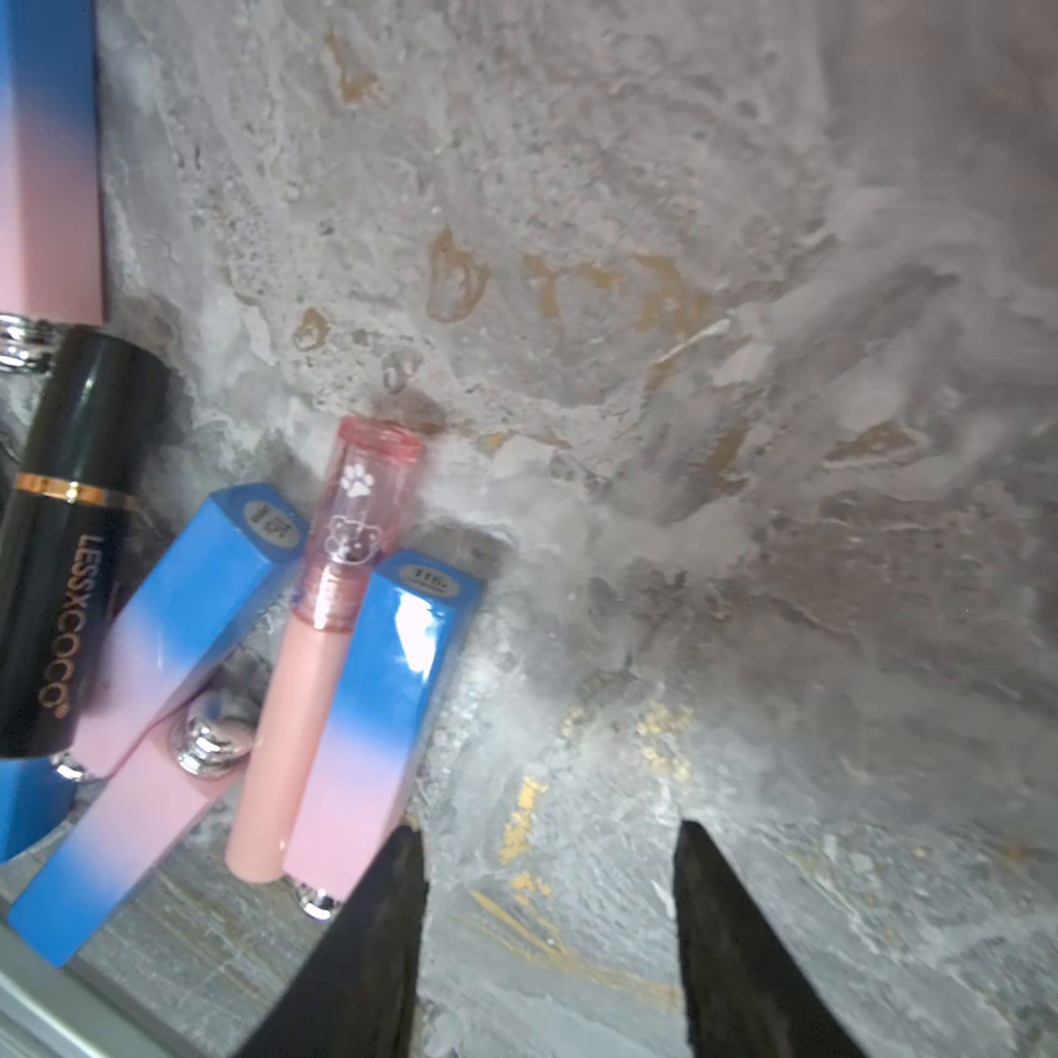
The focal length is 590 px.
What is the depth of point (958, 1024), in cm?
13.0
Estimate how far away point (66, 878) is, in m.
0.136
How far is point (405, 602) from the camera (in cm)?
11.4
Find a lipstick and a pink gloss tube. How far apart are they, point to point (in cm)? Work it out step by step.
Lipstick: at (42, 622), depth ~ 11.5 cm
Pink gloss tube: at (377, 453), depth ~ 11.5 cm
Offset across the image ~ 7.2 cm
Depth offset = 11.5 - 11.5 = 0.0 cm
Total distance = sqrt(offset across the image**2 + depth offset**2) = sqrt(7.2**2 + 0.0**2) = 7.2 cm
